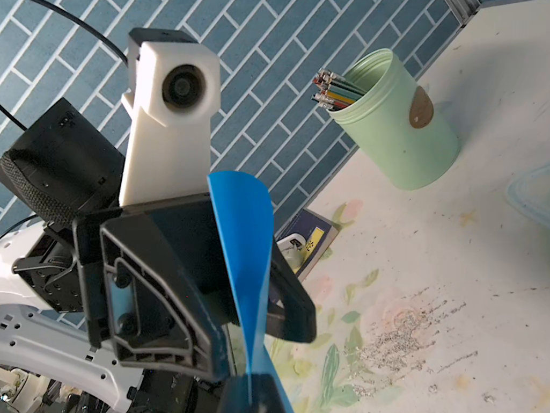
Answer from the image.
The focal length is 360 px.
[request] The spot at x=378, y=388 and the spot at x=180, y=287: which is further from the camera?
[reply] spot at x=378, y=388
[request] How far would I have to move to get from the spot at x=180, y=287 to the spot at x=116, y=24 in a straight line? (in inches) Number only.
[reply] 22.9
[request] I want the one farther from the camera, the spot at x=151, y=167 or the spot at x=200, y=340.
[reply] spot at x=151, y=167
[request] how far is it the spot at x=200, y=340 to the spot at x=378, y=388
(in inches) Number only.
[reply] 12.8
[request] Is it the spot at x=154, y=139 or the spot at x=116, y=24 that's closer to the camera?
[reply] spot at x=154, y=139
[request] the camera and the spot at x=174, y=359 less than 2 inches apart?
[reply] No
